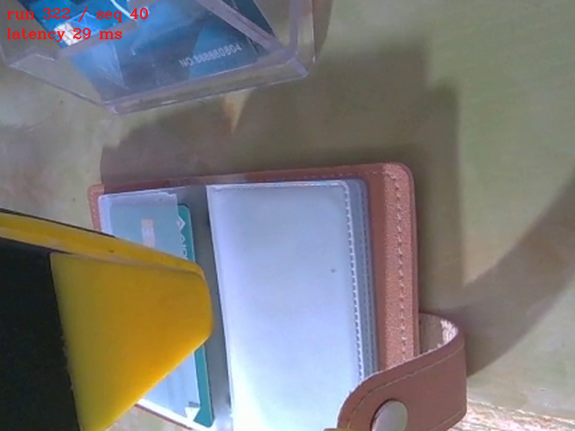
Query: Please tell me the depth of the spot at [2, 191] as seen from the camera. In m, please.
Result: 0.313
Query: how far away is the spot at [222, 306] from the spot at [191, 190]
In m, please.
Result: 0.043
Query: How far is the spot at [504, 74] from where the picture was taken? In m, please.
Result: 0.123
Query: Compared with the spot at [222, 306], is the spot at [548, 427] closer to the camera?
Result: Yes
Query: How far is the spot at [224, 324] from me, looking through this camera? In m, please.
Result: 0.177
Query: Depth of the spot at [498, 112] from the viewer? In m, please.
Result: 0.124
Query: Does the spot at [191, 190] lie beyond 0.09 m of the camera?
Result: Yes
